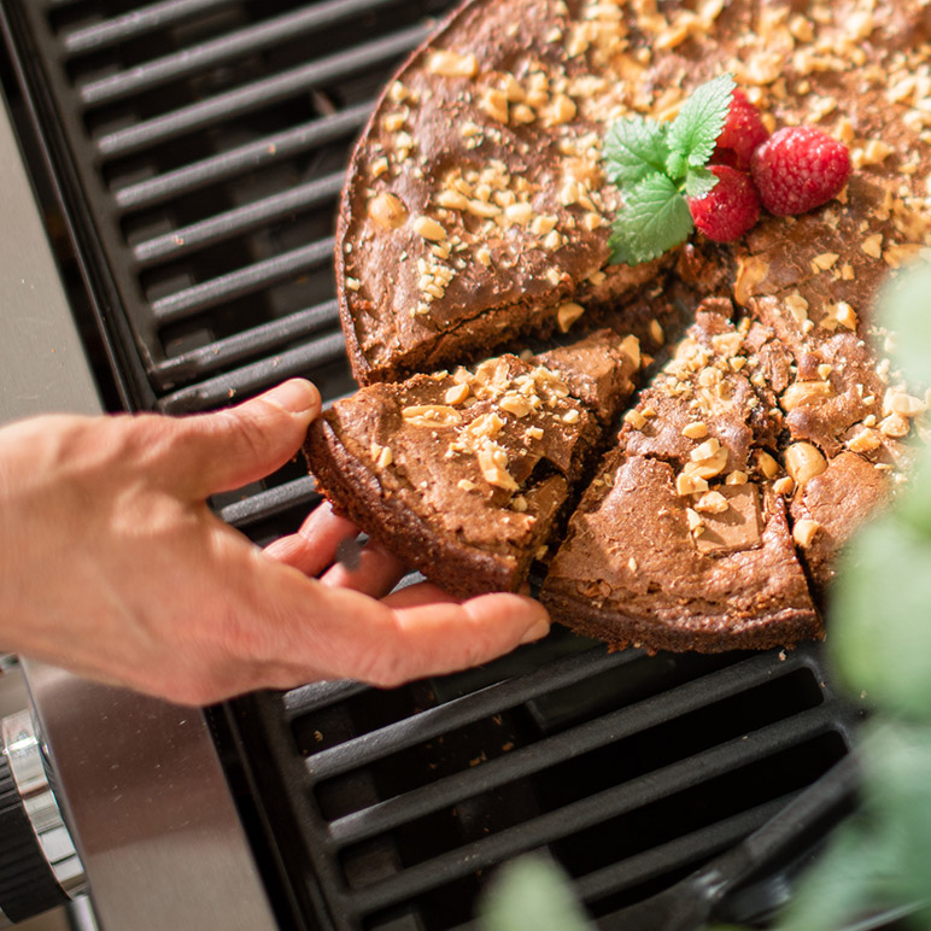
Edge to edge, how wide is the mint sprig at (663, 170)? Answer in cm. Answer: 3.6 cm
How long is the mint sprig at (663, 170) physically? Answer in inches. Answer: 2.6 in
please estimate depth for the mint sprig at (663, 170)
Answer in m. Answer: 0.566 m
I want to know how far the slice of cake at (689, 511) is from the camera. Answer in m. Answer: 0.545 m
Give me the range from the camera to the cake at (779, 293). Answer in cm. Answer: 56.8 cm
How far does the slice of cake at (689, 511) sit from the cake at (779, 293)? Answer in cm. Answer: 7.5 cm
